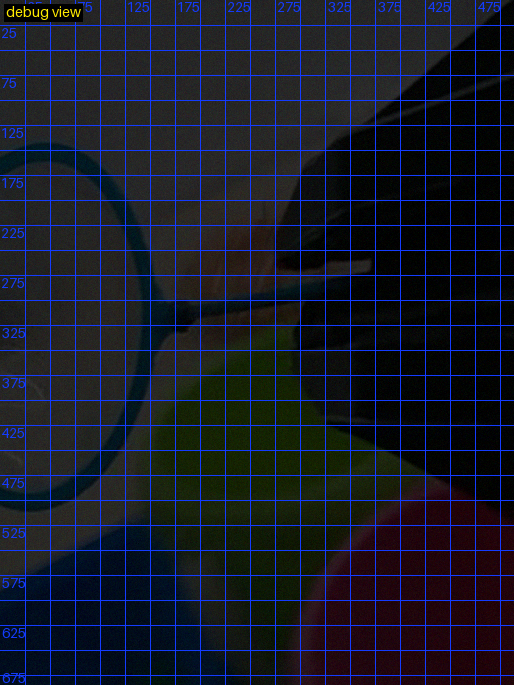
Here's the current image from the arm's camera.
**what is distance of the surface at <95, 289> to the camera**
18.3 centimetres

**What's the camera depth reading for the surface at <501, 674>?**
25.4 centimetres

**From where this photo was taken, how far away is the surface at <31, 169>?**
19.0 centimetres

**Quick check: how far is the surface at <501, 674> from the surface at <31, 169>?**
18.6 centimetres

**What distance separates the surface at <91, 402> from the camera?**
18.1 centimetres

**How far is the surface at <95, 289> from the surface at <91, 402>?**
2.3 centimetres

